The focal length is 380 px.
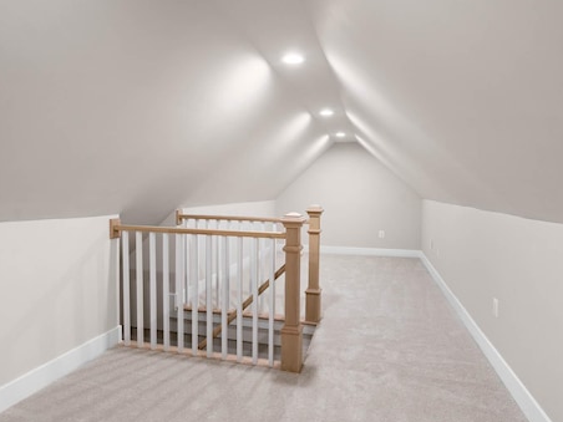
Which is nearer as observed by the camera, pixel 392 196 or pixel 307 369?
pixel 307 369

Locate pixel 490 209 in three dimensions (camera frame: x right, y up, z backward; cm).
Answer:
(150, 1, -267)

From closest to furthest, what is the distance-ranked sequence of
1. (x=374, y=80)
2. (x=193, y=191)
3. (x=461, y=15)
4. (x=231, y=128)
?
1. (x=461, y=15)
2. (x=374, y=80)
3. (x=231, y=128)
4. (x=193, y=191)

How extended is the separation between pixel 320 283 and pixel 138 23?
390 centimetres

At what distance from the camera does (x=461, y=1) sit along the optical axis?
97 cm

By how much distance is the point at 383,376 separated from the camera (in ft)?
8.09

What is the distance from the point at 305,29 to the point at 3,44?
1.54 meters

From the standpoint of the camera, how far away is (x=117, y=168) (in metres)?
2.41

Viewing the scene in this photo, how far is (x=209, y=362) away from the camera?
2.66 m

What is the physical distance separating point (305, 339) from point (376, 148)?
3222 mm

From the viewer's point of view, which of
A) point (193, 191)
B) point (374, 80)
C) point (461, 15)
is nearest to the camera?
point (461, 15)

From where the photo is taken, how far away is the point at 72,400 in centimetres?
216

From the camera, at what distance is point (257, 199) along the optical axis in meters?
6.39

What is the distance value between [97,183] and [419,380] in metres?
2.38

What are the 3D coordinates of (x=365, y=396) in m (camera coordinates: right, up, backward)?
(0.49, -1.07, -2.22)

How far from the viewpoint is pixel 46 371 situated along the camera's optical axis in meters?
2.33

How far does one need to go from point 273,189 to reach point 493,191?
4733mm

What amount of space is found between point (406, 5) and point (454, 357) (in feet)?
8.05

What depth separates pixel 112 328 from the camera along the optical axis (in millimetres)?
2936

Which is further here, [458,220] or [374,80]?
[458,220]

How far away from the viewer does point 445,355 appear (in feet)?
9.12

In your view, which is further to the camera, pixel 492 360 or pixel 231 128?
pixel 231 128

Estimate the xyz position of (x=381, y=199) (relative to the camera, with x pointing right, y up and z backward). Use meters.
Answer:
(1.87, 0.22, -6.98)
